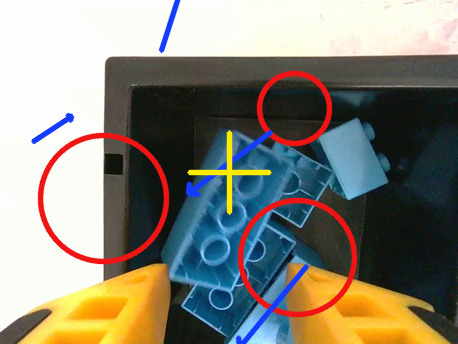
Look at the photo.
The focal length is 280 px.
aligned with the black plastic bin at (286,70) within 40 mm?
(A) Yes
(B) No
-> B
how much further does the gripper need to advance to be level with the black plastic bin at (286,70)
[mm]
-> 19 mm
